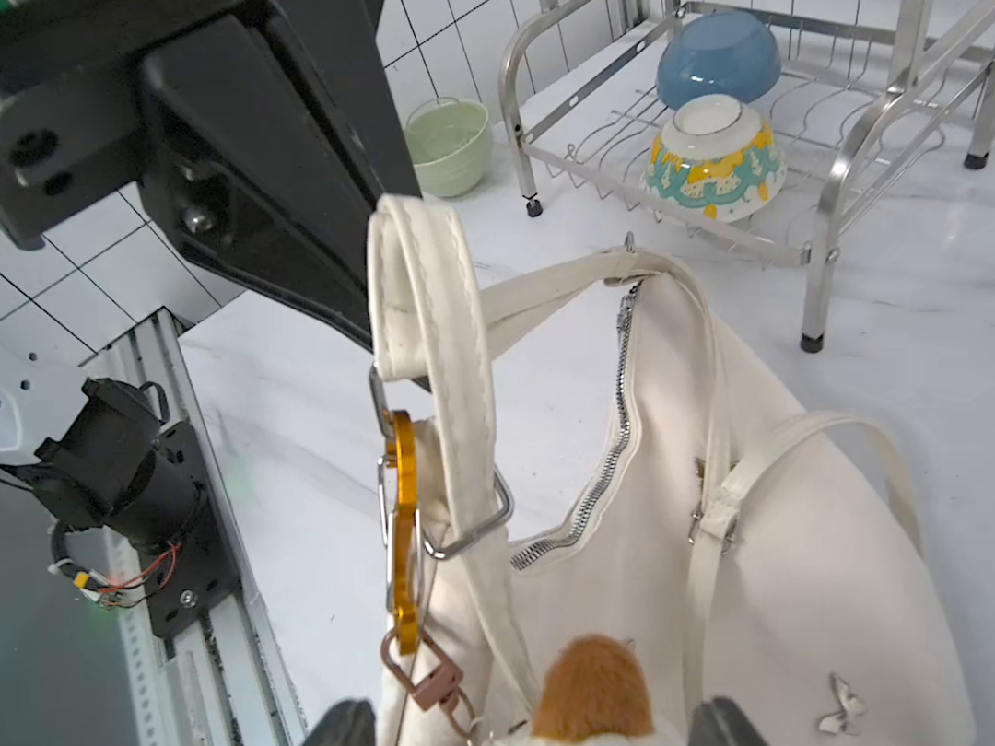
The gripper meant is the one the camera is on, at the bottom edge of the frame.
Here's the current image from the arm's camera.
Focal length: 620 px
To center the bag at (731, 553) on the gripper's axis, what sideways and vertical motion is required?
80 mm to the right; 83 mm down
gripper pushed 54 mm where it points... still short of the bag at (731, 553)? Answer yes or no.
yes
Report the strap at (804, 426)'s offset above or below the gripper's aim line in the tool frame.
35 mm down
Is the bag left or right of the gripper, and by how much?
80 mm to the right
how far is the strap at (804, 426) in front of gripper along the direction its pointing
145 mm
